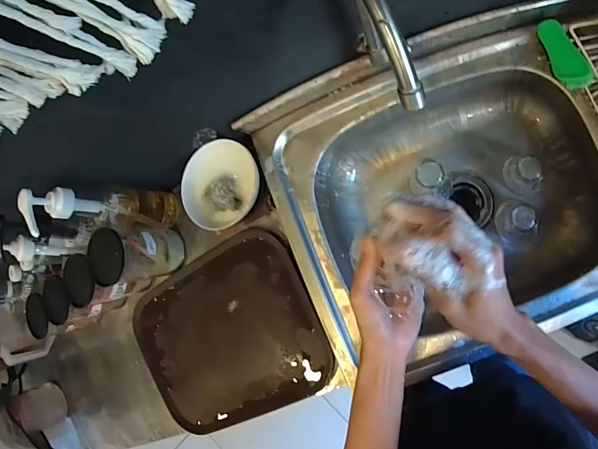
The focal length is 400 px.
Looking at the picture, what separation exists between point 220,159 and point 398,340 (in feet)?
1.48

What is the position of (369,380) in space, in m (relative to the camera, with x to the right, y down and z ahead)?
(0.067, 0.156, 0.375)

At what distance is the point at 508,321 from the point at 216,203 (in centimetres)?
50.9

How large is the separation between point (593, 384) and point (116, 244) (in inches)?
25.85

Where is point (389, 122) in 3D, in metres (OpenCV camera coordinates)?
(0.154, -0.185, 0.683)

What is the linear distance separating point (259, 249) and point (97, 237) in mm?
290

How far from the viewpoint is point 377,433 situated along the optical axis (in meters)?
0.36

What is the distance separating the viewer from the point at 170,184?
736mm

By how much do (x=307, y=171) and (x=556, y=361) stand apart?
0.48 meters

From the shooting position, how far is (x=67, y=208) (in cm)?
52.3

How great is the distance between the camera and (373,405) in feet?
1.21

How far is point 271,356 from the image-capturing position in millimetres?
677

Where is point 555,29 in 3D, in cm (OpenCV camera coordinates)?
(37.3, -33.1, 48.1)

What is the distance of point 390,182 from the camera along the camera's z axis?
2.381 ft

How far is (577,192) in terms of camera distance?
57.7 cm

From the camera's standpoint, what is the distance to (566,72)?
474 millimetres

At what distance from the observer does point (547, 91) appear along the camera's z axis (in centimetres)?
57.1

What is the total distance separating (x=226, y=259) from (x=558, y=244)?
610mm
